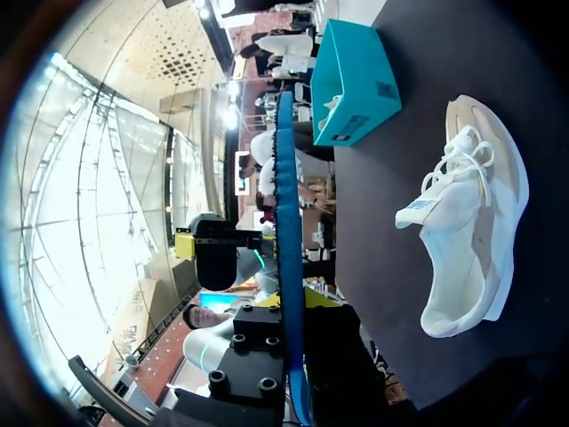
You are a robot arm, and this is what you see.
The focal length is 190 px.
Seen from the camera, of the surface at column 431, row 324 and the surface at column 216, row 124 the further one is the surface at column 216, row 124.
The z-distance from the camera to the surface at column 235, row 83 is 5.0 m.
In camera coordinates, the surface at column 349, row 211 has a depth of 0.7 m.
The surface at column 370, row 289 appears at a camera distance of 0.5 m.
